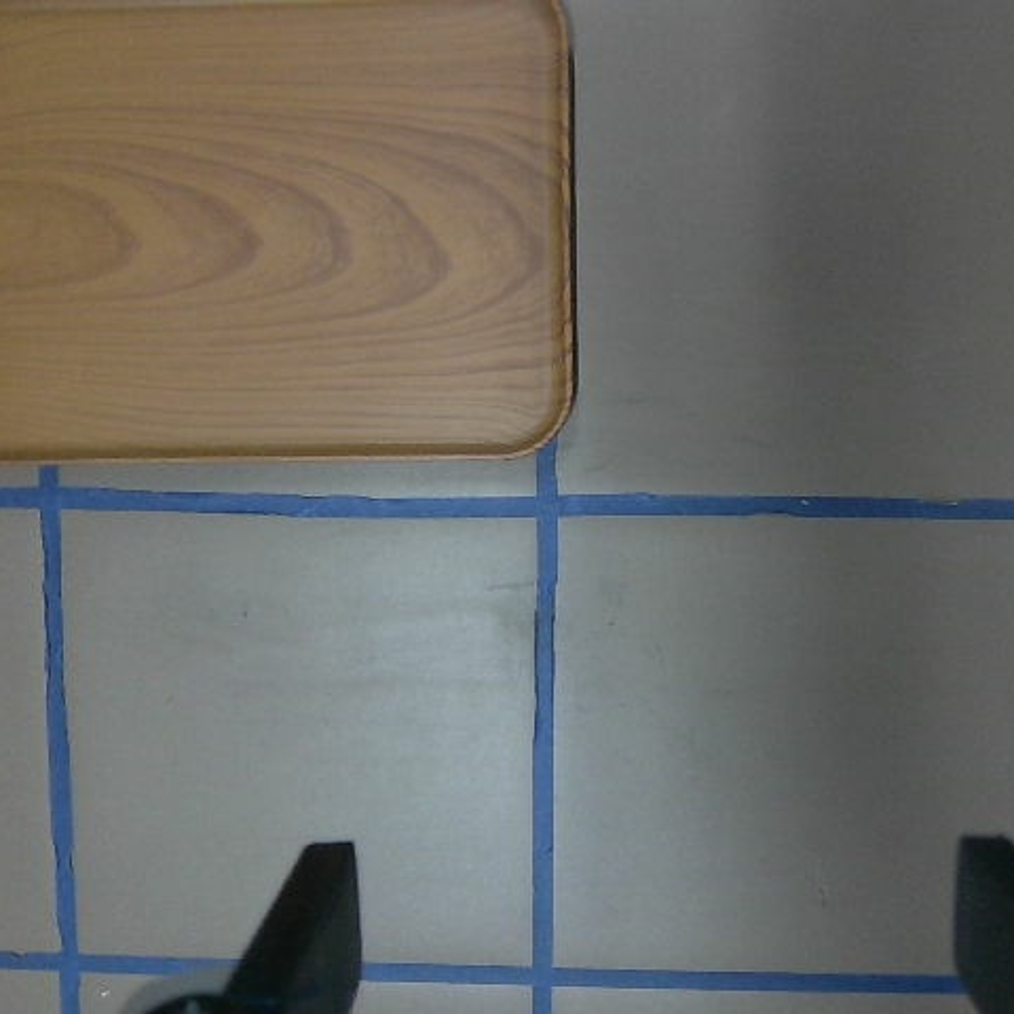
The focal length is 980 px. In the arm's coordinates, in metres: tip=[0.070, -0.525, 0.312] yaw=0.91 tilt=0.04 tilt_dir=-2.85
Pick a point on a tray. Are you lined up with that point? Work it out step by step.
Tray: pixel (222, 227)
Where the gripper would land: (620, 574)
Error right in the image ≈ -0.187 m
Error up in the image ≈ 0.166 m
Image right, in the arm's axes = (cos(yaw), sin(yaw)) = (cos(0.91), sin(0.91)) = (0.614, 0.790)
Image up, in the arm's axes = (-sin(yaw), cos(yaw)) = (-0.790, 0.614)
Move = error right · image right + error up · image up = -0.187 · (0.614, 0.790) + 0.166 · (-0.790, 0.614) = (-0.246, -0.046) m
Goal = tip + move = (0.070, -0.525) + (-0.246, -0.046) = (-0.176, -0.571) m
Distance to move = √((-0.246)² + (-0.046)²) = 0.250 m
Lined up (within 0.02 m)? 0.250 ≥ 0.02, so no
